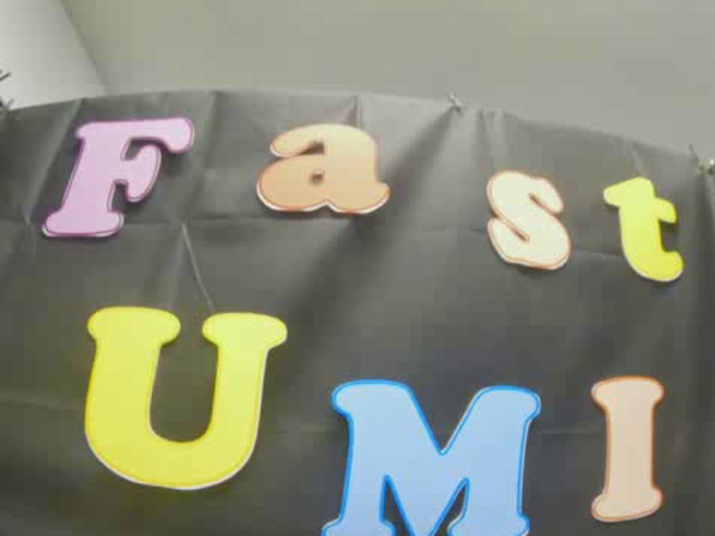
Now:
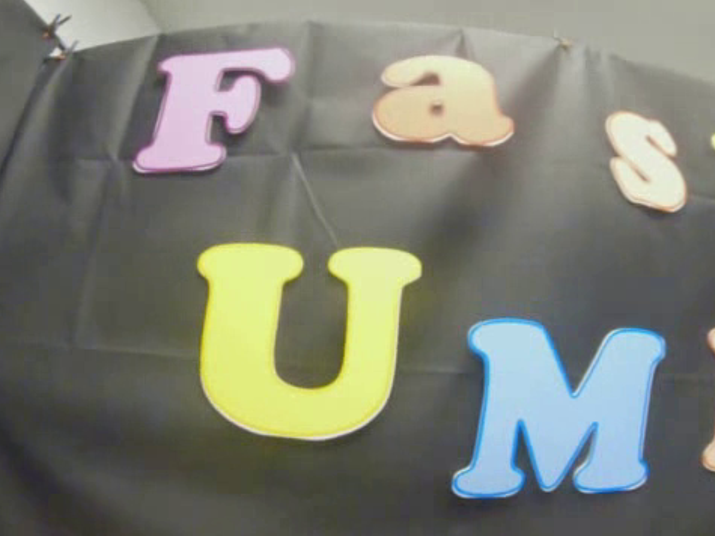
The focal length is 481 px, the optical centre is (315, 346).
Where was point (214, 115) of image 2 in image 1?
[117, 183]
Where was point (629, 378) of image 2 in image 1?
[502, 435]
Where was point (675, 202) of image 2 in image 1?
[556, 259]
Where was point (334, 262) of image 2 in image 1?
[208, 326]
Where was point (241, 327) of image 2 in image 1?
[122, 384]
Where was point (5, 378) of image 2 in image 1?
out of view
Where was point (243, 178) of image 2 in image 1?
[136, 244]
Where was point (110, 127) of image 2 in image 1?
[27, 189]
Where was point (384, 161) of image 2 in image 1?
[263, 230]
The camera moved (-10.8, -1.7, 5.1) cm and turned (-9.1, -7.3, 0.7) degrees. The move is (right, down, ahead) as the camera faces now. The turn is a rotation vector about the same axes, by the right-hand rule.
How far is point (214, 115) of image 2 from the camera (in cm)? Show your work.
In image 1: (117, 183)
Lens distortion: too large to triangulate
Estimated depth: about 80.6 cm
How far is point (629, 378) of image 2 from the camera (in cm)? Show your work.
In image 1: (502, 435)
Lens distortion: too large to triangulate
Estimated depth: about 66.7 cm
